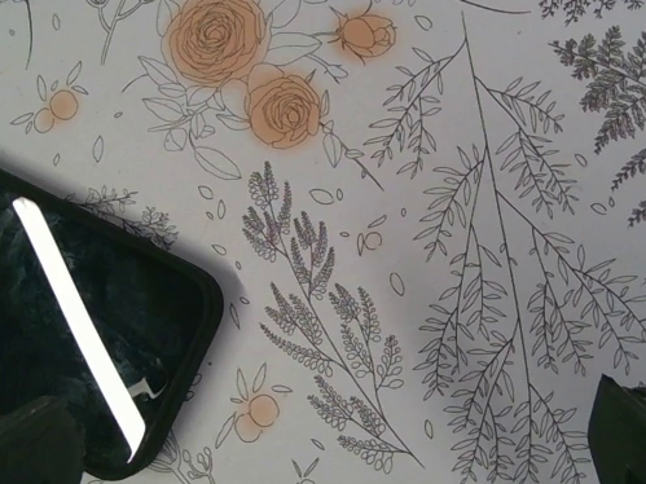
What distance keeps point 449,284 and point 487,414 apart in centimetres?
4.2

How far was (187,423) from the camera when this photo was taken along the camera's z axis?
19.2 centimetres

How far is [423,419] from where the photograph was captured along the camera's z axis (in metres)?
0.178

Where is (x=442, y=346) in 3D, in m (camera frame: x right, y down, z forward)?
(0.038, 0.034, 0.179)

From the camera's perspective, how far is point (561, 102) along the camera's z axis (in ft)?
0.591

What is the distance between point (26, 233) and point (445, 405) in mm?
157

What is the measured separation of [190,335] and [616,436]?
13.1cm

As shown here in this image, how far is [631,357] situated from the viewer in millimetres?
168

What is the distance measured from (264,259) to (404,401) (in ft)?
0.218

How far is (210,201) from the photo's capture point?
19.9 centimetres

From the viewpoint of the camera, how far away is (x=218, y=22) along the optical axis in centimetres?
20.6

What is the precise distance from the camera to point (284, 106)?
7.79 inches

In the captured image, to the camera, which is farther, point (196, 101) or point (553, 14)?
point (196, 101)

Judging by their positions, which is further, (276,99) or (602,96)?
(276,99)

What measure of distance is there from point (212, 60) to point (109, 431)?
0.135 metres

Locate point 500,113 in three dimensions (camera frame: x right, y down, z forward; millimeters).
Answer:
(59, -43, 183)

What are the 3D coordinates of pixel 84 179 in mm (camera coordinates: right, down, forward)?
(-90, -24, 210)

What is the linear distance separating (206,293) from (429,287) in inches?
2.89

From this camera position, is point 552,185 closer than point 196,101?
Yes

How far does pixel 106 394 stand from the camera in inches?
7.38

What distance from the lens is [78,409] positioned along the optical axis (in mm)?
189
